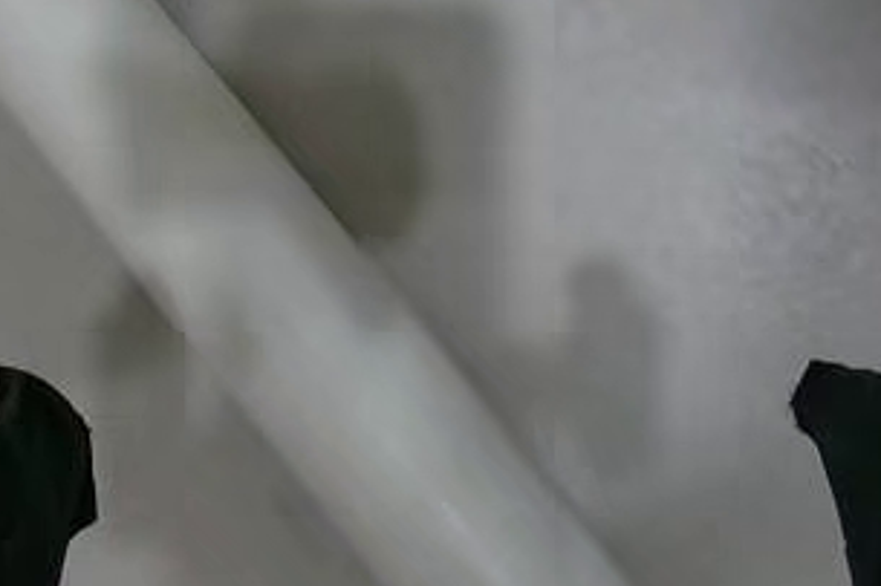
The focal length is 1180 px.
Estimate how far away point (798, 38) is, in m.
0.166
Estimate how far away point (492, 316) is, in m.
0.172
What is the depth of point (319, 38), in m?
0.169
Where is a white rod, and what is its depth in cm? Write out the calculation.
Position in the image: (229, 272)
Edges: (192, 356), (344, 232)
Size in the image = sqrt((344 - 192)**2 + (356 - 232)**2) = 196 px
Real size ~ 2.6 cm
Distance = focal length * real size / size in the image = 1180 * 2.6 / 196 = 15.7 cm
